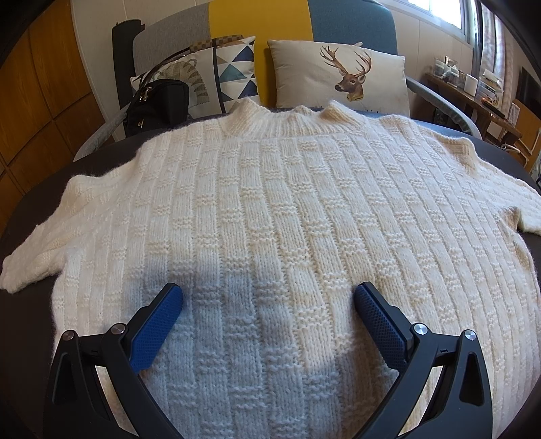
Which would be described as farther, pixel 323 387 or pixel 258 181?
pixel 258 181

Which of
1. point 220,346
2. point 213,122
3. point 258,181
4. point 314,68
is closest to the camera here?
point 220,346

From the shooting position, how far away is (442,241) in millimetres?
112

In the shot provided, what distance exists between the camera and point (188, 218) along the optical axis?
142 millimetres

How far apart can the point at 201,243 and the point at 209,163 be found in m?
0.086

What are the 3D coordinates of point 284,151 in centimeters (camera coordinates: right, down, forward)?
(1.6, -6.7, 18.0)

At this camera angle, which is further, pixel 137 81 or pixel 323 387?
pixel 137 81

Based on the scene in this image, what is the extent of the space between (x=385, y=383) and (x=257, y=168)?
174 millimetres

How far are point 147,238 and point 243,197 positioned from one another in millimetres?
78

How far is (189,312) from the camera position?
0.327 feet

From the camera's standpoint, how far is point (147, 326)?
7.1cm

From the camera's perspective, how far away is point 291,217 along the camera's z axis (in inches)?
5.33

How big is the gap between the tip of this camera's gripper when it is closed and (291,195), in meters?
0.061

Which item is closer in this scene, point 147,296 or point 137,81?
point 147,296

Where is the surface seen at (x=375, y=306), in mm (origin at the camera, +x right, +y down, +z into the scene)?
(49, 37, 80)

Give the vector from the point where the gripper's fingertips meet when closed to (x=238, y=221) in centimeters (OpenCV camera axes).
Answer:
(-1.9, -3.7, 0.6)

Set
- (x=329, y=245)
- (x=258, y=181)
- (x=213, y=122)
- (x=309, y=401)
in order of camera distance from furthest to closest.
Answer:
(x=213, y=122) > (x=258, y=181) > (x=329, y=245) > (x=309, y=401)

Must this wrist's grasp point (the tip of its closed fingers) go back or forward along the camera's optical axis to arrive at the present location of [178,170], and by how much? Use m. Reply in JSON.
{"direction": "forward", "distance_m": 0.049}

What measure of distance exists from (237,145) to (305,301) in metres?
0.156

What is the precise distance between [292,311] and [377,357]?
52 millimetres

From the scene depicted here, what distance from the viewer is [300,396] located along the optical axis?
7.0 cm

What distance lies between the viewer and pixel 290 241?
12.4 cm

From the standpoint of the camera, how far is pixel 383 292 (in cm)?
9.8

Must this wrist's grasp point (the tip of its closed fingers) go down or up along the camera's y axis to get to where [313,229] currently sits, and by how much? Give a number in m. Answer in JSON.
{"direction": "up", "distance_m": 0.032}

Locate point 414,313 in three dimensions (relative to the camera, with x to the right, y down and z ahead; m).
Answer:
(0.082, 0.049, 0.087)

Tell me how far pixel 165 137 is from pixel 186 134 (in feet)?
0.092

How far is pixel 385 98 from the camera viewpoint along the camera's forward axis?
533 mm
